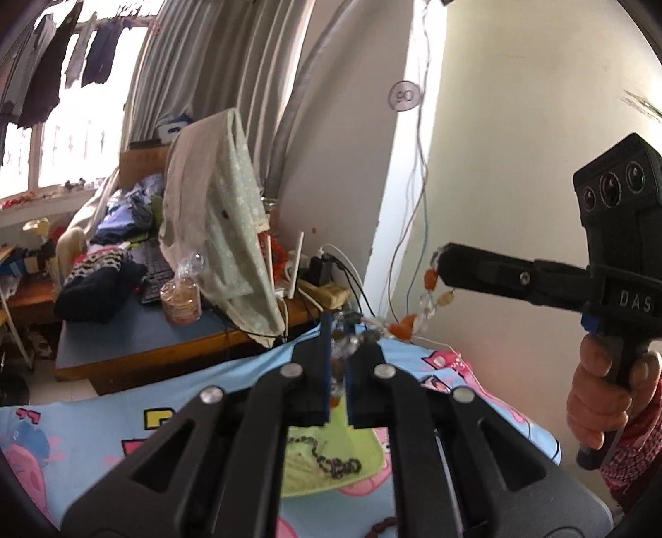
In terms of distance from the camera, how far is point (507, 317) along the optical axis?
1.517ft

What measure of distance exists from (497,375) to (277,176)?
84.5 centimetres

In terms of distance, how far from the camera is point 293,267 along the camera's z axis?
554 mm

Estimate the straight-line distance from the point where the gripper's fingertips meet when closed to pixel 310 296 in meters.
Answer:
0.455

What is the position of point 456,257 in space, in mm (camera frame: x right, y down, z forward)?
(51, -2, 98)

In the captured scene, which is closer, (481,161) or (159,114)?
(481,161)

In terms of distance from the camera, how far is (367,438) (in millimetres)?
280

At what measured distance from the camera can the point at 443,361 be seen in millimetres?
502

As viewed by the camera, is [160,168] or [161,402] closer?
[161,402]

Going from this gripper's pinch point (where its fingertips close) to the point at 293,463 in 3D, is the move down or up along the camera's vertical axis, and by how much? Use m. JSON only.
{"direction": "down", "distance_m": 0.232}

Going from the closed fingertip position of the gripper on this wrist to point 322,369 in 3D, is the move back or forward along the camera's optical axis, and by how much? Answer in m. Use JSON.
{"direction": "back", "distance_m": 0.045}

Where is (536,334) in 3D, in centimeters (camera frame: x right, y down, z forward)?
(43.9, 15.8, 40.9)

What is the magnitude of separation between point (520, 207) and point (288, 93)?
75.9cm

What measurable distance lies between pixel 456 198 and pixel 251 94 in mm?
952

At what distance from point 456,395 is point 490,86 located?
657 millimetres

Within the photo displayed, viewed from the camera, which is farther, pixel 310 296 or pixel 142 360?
pixel 310 296

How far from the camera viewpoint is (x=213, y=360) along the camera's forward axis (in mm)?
423

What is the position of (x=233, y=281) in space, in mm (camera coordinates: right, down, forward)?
(-183, 36, 433)

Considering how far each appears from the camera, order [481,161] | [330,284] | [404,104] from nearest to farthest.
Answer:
[404,104], [481,161], [330,284]

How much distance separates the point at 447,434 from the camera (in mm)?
62

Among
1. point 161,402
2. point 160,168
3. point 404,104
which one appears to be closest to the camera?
point 161,402

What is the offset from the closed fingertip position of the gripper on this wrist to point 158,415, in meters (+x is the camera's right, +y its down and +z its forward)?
(-0.271, 0.201, 0.135)

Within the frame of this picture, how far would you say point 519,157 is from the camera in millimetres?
408

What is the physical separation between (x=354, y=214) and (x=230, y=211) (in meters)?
0.290

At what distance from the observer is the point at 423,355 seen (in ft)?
1.723

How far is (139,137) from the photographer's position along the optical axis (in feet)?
3.318

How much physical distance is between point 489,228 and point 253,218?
48.3 centimetres
